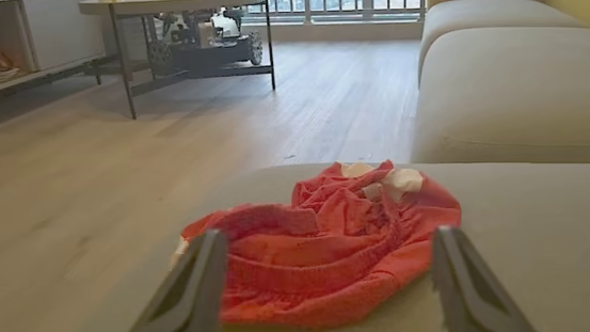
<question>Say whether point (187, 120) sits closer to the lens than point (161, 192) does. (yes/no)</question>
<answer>No.</answer>
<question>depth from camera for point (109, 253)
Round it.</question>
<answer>Approximately 1.3 m.</answer>
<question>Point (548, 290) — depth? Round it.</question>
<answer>Approximately 0.3 m.</answer>
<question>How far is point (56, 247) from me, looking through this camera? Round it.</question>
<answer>Approximately 1.3 m.</answer>
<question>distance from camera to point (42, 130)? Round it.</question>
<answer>Approximately 2.2 m.</answer>
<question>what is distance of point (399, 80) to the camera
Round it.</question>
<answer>Approximately 2.7 m.</answer>
